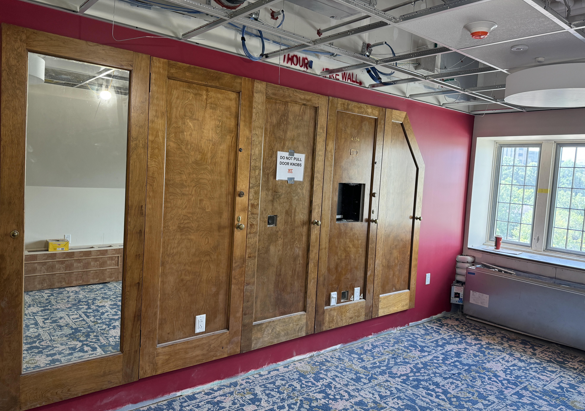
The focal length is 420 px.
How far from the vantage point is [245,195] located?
3460mm

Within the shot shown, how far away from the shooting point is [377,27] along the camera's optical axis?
262 centimetres

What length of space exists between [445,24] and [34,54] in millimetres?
2401

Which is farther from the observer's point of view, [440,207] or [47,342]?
[440,207]

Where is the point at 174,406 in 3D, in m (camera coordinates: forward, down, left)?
(3.11, 1.48, 0.87)

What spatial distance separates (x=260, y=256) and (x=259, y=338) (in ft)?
2.36

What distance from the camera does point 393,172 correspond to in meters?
4.72

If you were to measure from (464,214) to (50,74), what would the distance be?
205 inches

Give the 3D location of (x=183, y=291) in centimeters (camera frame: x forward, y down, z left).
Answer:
(322, 66, 83)

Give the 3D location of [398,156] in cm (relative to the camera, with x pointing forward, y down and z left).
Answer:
(475, -56, -120)

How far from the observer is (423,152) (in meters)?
5.12

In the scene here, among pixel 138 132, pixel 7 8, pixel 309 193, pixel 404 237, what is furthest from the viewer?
pixel 404 237

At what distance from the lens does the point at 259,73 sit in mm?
3524

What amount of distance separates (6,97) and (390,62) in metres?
2.64

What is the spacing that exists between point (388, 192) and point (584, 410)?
8.42 ft

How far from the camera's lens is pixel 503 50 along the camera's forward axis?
285cm

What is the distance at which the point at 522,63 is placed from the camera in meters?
3.08

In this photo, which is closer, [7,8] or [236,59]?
[7,8]

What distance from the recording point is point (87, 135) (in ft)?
8.89

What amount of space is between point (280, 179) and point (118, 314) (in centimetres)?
167

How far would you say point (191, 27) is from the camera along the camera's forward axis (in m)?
3.08

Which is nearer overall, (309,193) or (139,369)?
(139,369)

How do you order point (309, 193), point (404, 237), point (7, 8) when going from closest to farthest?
point (7, 8), point (309, 193), point (404, 237)
